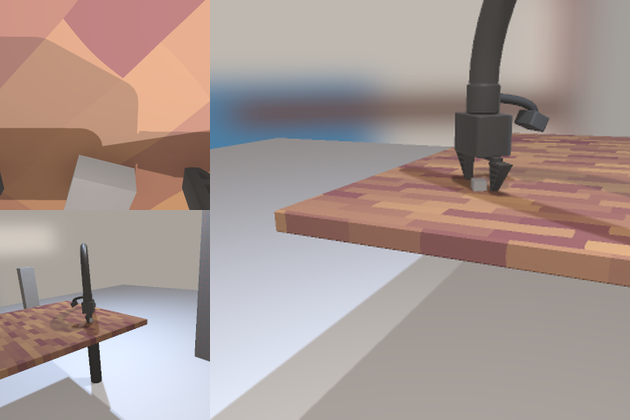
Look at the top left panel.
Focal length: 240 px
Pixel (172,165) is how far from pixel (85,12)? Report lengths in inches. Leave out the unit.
2.9
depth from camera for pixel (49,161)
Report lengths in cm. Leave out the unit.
11.1
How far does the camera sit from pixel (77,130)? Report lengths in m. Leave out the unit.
0.103
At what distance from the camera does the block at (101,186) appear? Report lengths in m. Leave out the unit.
0.096
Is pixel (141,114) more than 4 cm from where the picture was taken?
yes
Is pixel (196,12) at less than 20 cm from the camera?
yes
